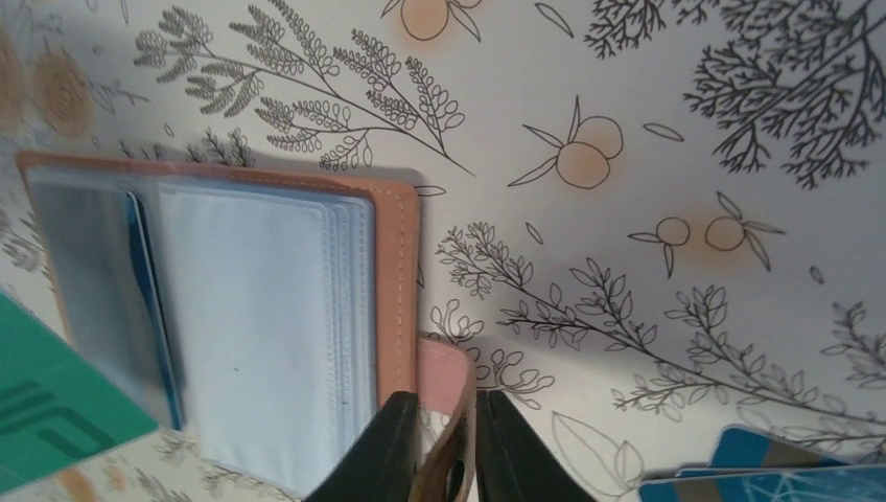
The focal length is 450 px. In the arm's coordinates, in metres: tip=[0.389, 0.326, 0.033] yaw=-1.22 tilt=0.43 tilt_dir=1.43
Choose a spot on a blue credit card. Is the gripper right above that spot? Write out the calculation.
Blue credit card: pixel (139, 240)
Spot straight below the gripper: (487, 368)
Error right in the picture ~ -0.108 m
Error up in the picture ~ 0.029 m
Picture right, in the arm's axes = (cos(yaw), sin(yaw)) = (cos(-1.22), sin(-1.22)) = (0.344, -0.939)
Picture up, in the arm's axes = (-sin(yaw), cos(yaw)) = (0.939, 0.344)
Move = error right * picture right + error up * picture up = -0.108 * (0.344, -0.939) + 0.029 * (0.939, 0.344) = (-0.010, 0.111) m
Target = tip + move = (0.389, 0.326) + (-0.010, 0.111) = (0.379, 0.437) m
Distance to move = sqrt((-0.010)**2 + 0.111**2) = 0.111 m
Lined up (within 0.02 m)? 0.111 >= 0.02, so no
